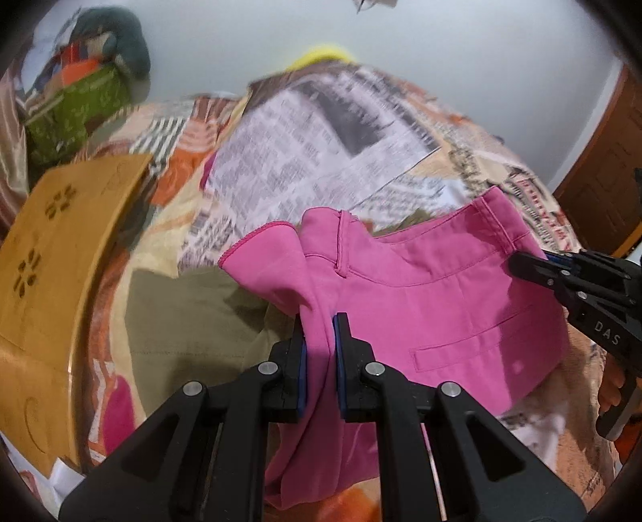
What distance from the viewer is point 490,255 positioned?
16.2 cm

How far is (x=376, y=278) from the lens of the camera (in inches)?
6.04

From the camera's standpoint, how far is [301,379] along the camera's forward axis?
7.5cm

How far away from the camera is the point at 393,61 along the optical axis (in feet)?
2.81

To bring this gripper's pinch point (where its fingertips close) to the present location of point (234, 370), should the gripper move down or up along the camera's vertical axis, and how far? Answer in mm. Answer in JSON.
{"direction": "down", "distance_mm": 36}

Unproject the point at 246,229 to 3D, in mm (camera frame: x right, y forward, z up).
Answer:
(-71, 222, 27)

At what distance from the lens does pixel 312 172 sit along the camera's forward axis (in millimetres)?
260

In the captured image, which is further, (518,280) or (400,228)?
(400,228)

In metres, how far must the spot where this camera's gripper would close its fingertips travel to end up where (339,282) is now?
0.02

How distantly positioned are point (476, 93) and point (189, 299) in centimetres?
157.2

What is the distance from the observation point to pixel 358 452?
0.309 feet

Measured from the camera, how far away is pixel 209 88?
892 mm

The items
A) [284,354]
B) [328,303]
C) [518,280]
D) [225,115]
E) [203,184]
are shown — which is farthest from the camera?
[225,115]

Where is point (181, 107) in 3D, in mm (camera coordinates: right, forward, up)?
(-355, 460, 383)

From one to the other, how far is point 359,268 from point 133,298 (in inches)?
6.09

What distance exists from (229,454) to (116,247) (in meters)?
0.31

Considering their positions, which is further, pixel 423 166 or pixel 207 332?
pixel 423 166

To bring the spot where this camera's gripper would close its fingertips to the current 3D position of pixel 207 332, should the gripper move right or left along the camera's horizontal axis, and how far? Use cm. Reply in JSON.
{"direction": "left", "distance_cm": 7.7}

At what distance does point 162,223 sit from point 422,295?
0.932 feet

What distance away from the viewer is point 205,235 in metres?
0.22

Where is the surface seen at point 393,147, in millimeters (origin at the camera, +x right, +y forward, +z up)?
(95, 298, 150)

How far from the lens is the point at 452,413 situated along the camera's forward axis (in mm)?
53

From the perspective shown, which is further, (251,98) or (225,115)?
(225,115)

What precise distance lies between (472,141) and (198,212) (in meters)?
0.48

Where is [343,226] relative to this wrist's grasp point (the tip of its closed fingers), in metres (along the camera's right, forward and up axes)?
(0.014, 0.028, 0.056)

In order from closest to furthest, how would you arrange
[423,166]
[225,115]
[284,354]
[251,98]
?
[284,354] → [423,166] → [251,98] → [225,115]

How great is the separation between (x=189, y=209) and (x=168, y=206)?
0.217ft
